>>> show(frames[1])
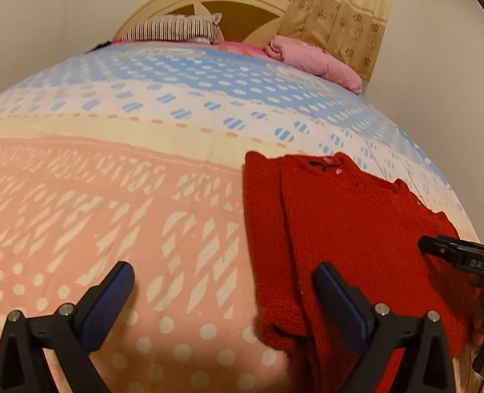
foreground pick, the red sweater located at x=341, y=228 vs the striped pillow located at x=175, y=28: red sweater
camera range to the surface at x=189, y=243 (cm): 13.9
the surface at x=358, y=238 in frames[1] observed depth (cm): 16.4
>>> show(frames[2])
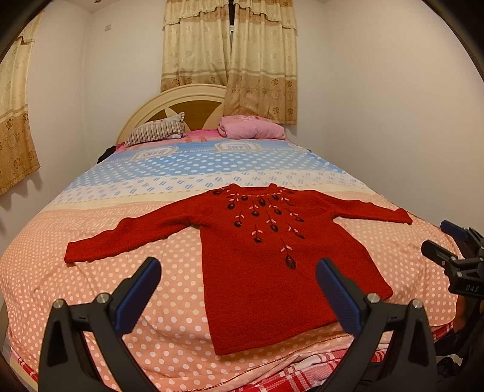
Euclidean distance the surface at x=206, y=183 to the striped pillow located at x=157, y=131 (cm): 122.2
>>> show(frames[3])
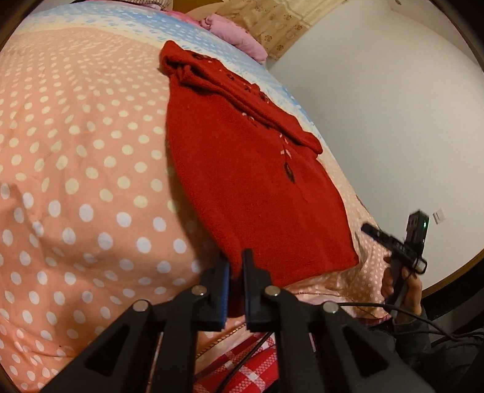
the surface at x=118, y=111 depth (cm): 12.9
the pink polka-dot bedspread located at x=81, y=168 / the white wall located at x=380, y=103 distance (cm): 181.2
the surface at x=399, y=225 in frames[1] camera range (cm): 19.9
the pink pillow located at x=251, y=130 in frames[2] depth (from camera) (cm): 144.1
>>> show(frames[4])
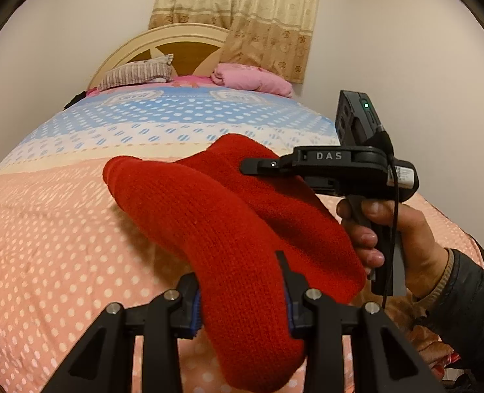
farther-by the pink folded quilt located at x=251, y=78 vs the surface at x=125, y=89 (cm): 20.2
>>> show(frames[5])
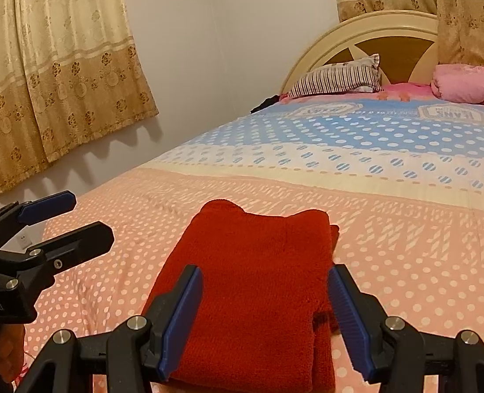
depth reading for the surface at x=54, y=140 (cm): 129.0
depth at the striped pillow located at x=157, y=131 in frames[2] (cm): 152.1
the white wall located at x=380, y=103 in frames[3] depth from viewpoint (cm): 112.7
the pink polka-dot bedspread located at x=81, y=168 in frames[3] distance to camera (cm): 8.9
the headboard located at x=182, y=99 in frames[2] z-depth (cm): 163.0
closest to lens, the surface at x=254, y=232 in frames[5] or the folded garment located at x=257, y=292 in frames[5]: folded garment located at x=257, y=292 in frames[5]
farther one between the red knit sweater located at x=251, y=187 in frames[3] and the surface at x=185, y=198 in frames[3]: red knit sweater located at x=251, y=187 in frames[3]
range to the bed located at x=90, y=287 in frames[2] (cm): 25.3
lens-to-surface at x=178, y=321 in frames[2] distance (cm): 23.5
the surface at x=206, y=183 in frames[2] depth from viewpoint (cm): 66.5
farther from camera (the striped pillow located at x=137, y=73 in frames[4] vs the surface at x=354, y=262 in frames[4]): striped pillow located at x=137, y=73 in frames[4]
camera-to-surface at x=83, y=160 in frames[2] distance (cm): 161.7
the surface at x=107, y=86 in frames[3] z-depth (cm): 13.2
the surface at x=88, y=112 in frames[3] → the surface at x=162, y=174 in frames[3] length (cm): 9.1
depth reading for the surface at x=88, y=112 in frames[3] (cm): 10.6
